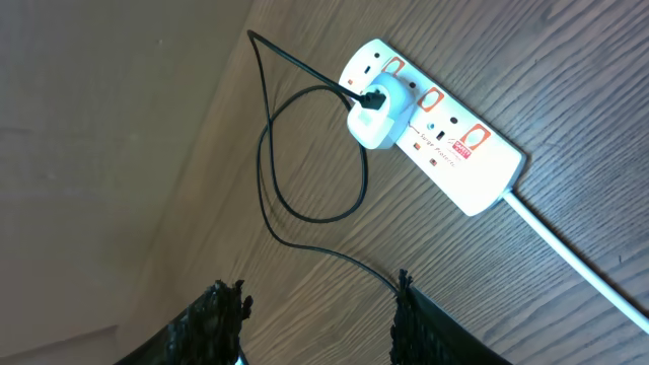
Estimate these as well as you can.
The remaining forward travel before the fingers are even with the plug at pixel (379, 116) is 0.23 meters.
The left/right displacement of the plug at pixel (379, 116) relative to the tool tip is 0.05 meters to the right.
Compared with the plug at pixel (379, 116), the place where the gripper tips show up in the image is lower.
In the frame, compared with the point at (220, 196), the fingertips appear lower.
